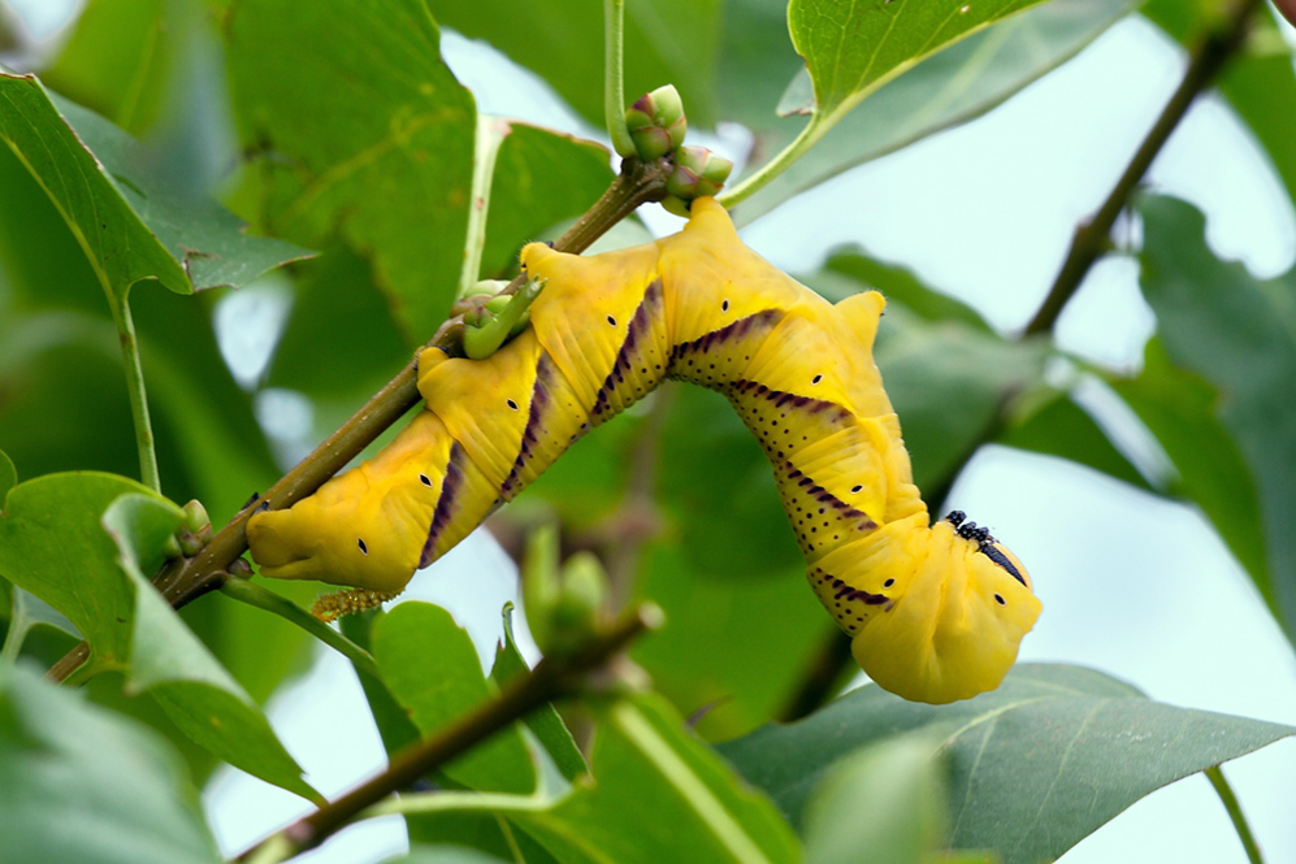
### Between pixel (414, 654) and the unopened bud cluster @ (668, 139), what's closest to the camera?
pixel (414, 654)

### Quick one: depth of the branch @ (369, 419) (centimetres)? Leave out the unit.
20.5

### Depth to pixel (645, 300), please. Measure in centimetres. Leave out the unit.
23.5

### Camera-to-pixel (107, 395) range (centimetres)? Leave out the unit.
31.5

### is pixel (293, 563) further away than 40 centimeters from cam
No

